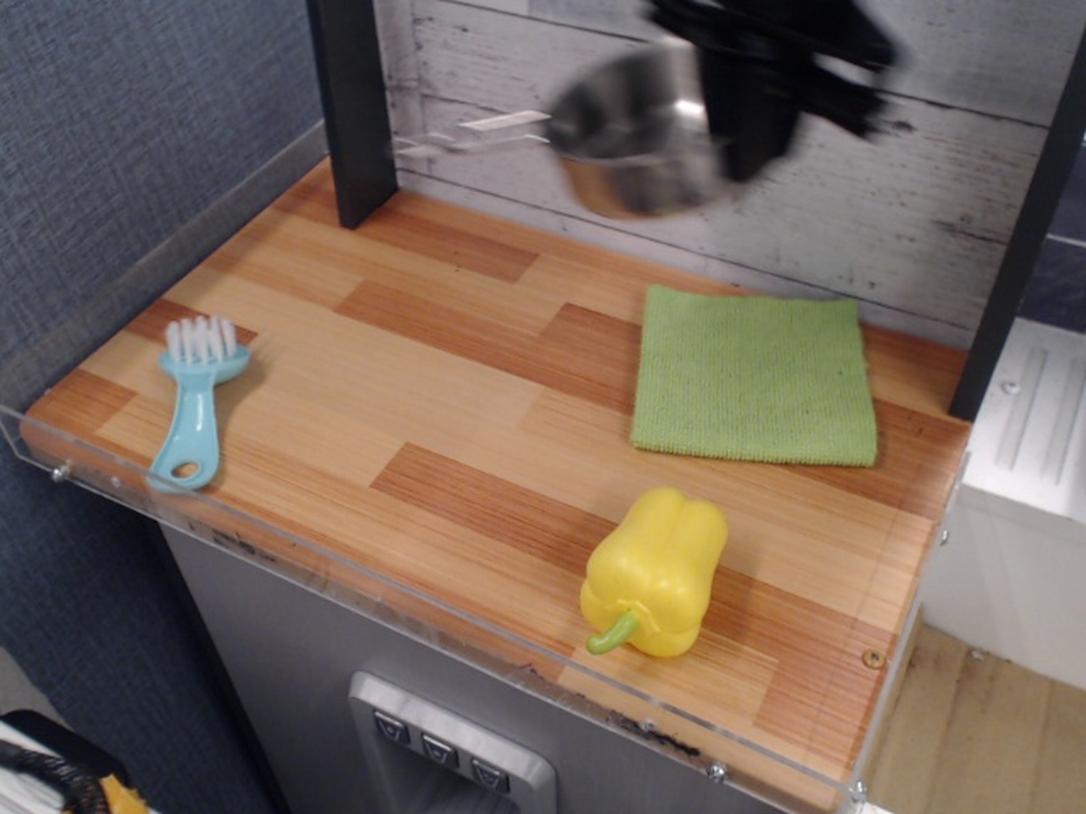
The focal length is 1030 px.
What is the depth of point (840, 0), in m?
0.331
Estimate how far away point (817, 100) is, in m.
0.337
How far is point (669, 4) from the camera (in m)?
0.370
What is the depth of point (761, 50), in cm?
34.8
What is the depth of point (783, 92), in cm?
33.8
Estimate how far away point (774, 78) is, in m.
0.334
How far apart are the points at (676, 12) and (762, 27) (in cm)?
5.1
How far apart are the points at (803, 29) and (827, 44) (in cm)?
1.1
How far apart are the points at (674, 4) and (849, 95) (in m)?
0.079
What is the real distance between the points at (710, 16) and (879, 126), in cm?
7.6
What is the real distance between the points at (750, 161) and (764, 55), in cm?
3.8
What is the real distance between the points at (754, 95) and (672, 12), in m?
0.052
